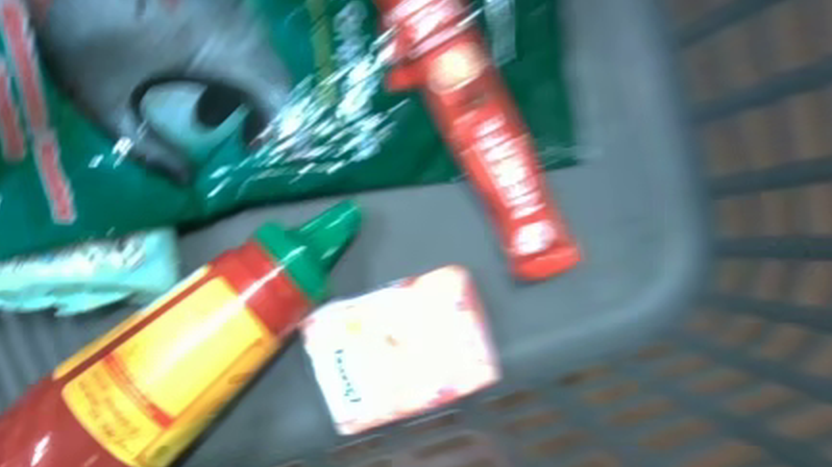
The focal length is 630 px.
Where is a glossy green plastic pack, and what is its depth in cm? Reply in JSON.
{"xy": [66, 98], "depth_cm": 21.8}
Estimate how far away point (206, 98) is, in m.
0.25
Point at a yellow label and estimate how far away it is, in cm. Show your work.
Position in the image: (146, 396)
Edge pixels: (101, 441), (241, 304)
Size in pixels = √((241 - 101)² + (441 - 304)²) = 196 px
Physical size ≈ 7.0 cm
Depth = focal length × physical size / size in pixels = 630 × 7.0 / 196 = 22.5 cm
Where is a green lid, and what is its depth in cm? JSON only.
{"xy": [304, 248], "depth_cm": 25.1}
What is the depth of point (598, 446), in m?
0.22
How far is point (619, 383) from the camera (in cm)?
26.4
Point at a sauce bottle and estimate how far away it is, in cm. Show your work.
Position in the image: (104, 423)
Edge pixels: (129, 319), (215, 412)
Size in pixels = √((215 - 129)² + (412 - 319)²) = 127 px
Physical size ≈ 4.8 cm
Depth = focal length × physical size / size in pixels = 630 × 4.8 / 127 = 23.8 cm
